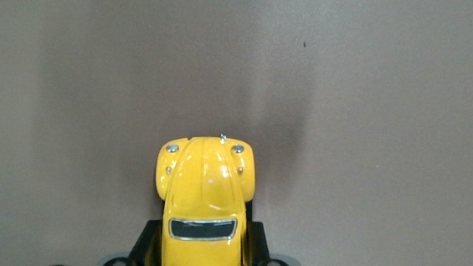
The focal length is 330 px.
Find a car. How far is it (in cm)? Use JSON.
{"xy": [204, 174], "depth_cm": 14.1}
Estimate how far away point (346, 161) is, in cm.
16.6
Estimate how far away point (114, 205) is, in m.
0.167
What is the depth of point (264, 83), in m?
0.164
